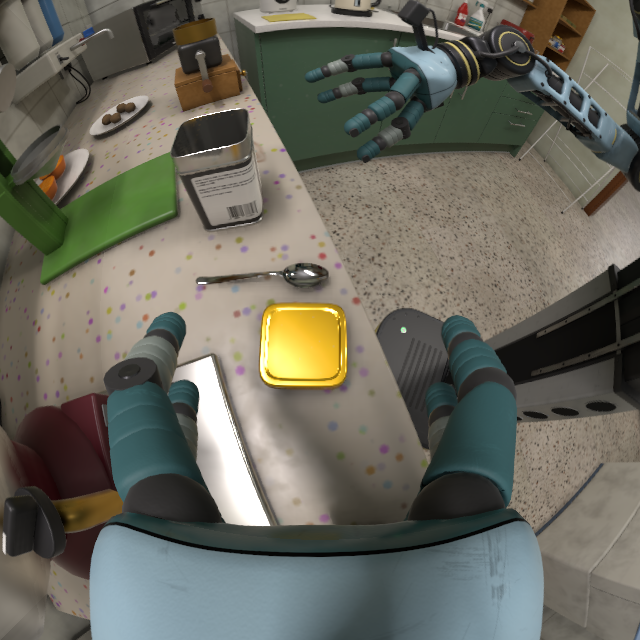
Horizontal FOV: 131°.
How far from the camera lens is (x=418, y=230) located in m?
1.361

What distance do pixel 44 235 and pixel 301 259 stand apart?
372 millimetres

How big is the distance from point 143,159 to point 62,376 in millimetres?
359

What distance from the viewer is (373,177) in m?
1.483

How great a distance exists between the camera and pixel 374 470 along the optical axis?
222mm

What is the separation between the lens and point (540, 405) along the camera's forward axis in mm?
367

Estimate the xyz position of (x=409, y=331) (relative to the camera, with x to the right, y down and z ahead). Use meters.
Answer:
(0.303, 0.039, 0.915)

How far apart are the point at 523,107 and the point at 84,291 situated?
243.9cm

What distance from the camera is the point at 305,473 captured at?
0.720 feet

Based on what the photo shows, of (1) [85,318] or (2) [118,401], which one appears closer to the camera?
(2) [118,401]

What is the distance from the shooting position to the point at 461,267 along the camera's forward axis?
4.259ft

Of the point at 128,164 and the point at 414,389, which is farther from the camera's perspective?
the point at 414,389

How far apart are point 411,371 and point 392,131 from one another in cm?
77.2

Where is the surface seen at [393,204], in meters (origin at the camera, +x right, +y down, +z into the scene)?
(0.404, -0.635, 1.414)

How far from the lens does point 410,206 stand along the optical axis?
1417mm

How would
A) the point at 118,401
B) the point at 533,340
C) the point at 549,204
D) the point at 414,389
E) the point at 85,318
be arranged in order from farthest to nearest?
the point at 549,204, the point at 414,389, the point at 533,340, the point at 85,318, the point at 118,401

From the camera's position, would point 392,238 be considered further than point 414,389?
Yes

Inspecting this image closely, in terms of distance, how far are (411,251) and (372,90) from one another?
1132mm

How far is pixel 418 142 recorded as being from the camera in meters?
1.407

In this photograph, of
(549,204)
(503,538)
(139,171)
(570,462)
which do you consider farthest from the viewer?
(549,204)

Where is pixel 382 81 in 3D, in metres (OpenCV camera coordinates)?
(0.073, -0.279, 0.238)

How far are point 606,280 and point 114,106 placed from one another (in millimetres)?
1091

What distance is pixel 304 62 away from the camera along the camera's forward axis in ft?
2.582
